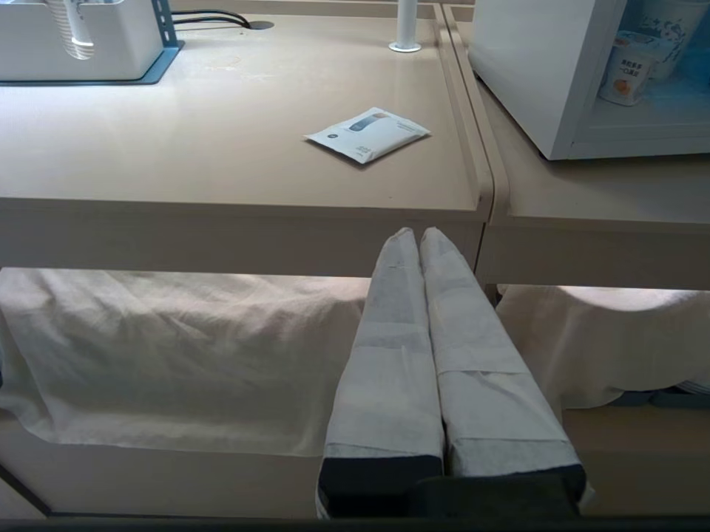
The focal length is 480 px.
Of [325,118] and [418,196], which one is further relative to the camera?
[325,118]

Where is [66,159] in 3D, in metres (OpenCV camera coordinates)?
(-0.321, -0.118, 0.550)

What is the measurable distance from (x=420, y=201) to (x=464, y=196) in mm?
47

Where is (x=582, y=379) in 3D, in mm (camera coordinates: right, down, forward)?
(383, 191, 793)

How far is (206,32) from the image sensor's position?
90.1cm

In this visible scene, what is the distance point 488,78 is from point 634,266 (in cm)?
33.5

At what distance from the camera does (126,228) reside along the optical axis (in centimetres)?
51.0

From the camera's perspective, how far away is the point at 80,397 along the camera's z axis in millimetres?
860

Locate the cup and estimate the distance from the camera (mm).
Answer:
[630, 73], 506 mm

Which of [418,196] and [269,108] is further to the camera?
[269,108]

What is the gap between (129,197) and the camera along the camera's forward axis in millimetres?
491

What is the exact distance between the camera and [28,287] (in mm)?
846

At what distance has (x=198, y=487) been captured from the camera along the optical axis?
37.06 inches

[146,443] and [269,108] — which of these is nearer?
[269,108]

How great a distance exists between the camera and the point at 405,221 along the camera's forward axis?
484 millimetres

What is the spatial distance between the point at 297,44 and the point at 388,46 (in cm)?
16.0

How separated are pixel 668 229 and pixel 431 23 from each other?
668 mm

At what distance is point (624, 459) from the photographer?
826 millimetres
